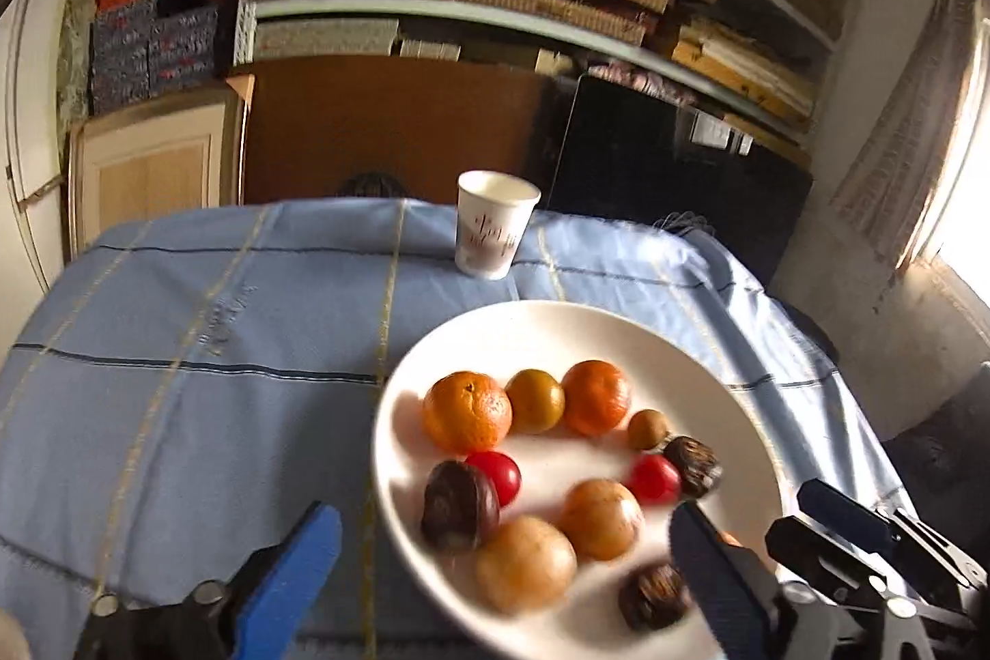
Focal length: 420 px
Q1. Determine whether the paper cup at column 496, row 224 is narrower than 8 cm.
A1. Yes

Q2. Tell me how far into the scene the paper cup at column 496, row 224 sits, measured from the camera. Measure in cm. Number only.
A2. 33.7

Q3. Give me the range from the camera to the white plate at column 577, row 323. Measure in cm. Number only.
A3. 31.3

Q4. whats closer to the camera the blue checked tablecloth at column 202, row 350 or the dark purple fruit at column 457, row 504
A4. dark purple fruit

